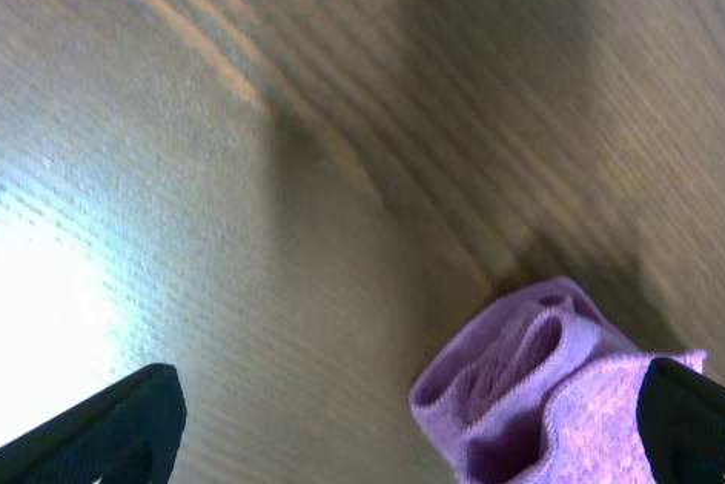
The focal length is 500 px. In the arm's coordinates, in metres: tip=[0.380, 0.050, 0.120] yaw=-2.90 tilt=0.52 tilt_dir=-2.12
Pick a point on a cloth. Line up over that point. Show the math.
Cloth: pixel (526, 391)
Where the gripper would land: (285, 256)
Gap right in the image: about 0.088 m
Gap up in the image: about -0.053 m
Image right, in the arm's axes = (cos(yaw), sin(yaw)) = (cos(-2.90), sin(-2.90)) = (-0.971, -0.239)
Image up, in the arm's axes = (-sin(yaw), cos(yaw)) = (0.239, -0.971)
Move = gap right * image right + gap up * image up = 0.088 * (-0.971, -0.239) + (-0.053) * (0.239, -0.971) = (-0.098, 0.030) m
New position = tip + move = (0.380, 0.050) + (-0.098, 0.030) = (0.282, 0.080) m
Length of the move = sqrt((-0.098)^2 + 0.030^2) = 0.102 m
Lined up before the move (within 0.02 m)? 0.102 >= 0.02, so no
